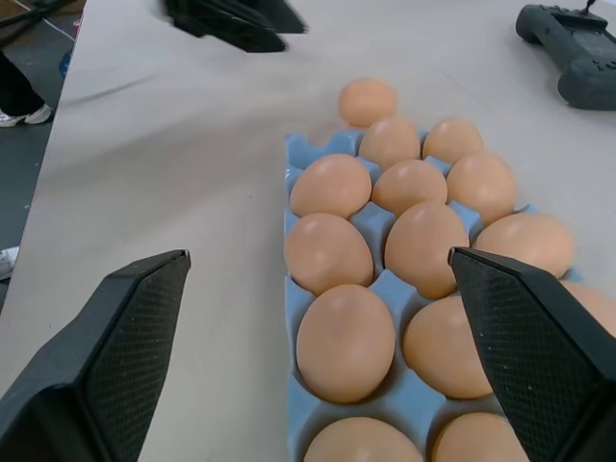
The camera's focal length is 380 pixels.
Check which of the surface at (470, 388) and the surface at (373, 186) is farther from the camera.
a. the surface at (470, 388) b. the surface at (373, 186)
b
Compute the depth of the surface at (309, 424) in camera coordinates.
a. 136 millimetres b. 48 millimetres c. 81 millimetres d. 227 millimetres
a
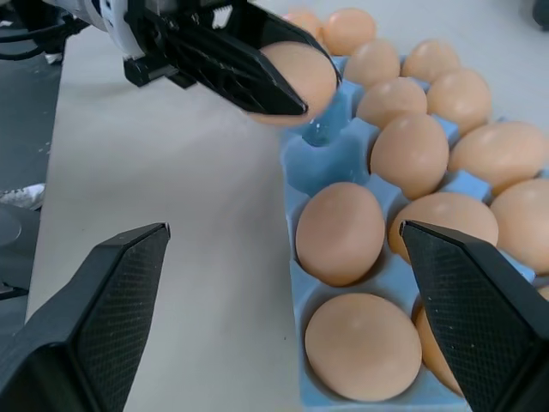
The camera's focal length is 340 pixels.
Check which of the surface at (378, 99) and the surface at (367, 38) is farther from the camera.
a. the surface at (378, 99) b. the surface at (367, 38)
b
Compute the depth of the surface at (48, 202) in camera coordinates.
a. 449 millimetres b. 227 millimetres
b
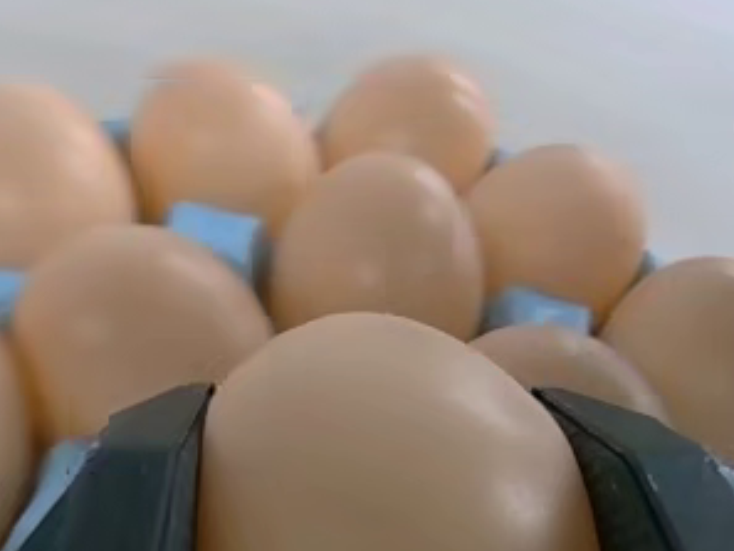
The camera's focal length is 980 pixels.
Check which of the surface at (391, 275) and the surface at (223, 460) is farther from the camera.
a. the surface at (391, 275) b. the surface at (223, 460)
a
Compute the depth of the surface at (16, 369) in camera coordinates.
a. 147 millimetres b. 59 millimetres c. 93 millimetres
a
